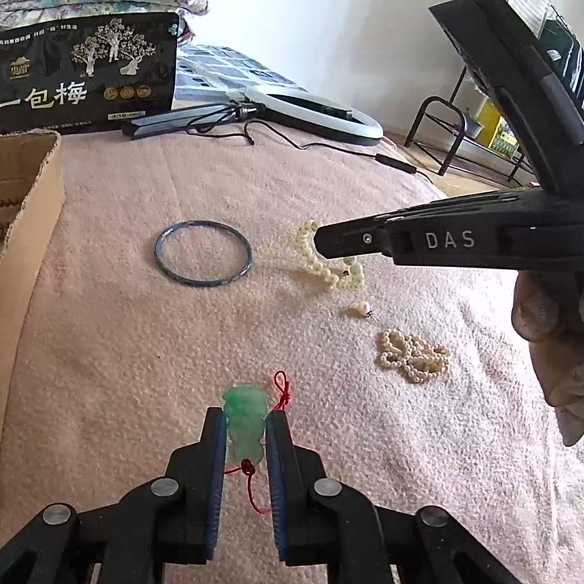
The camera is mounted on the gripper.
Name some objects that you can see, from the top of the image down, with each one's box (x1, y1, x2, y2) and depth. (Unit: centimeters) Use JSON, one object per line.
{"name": "white ring light", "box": [245, 85, 384, 143], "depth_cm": 46.5}
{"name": "white pearl bracelet", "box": [377, 330, 450, 384], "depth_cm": 21.8}
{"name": "green jade pendant", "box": [222, 385, 269, 465], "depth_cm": 12.3}

